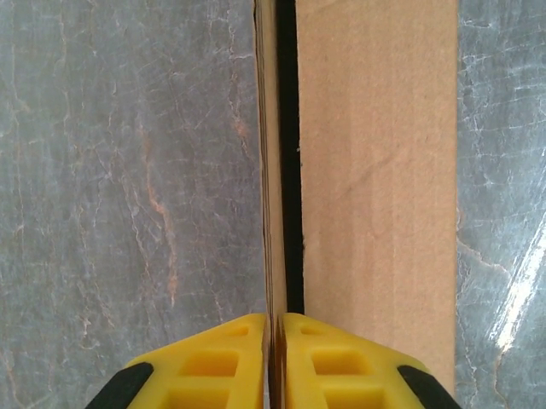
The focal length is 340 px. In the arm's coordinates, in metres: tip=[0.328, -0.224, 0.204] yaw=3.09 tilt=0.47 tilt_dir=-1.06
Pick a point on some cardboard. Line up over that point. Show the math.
Cardboard: pixel (378, 59)
Where the gripper would land: (294, 298)
Gap right in the image ≈ 0.029 m
Gap up in the image ≈ 0.079 m
Image right, in the arm's axes = (cos(yaw), sin(yaw)) = (cos(3.09), sin(3.09)) = (-0.999, 0.052)
Image up, in the arm's axes = (-sin(yaw), cos(yaw)) = (-0.052, -0.999)
Move = gap right · image right + gap up · image up = 0.029 · (-0.999, 0.052) + 0.079 · (-0.052, -0.999) = (-0.033, -0.077) m
Goal = tip + move = (0.328, -0.224) + (-0.033, -0.077) = (0.295, -0.301) m
Length of the move = √((-0.033)² + (-0.077)²) = 0.084 m
Lined up before the move (within 0.02 m)? 0.084 ≥ 0.02, so no
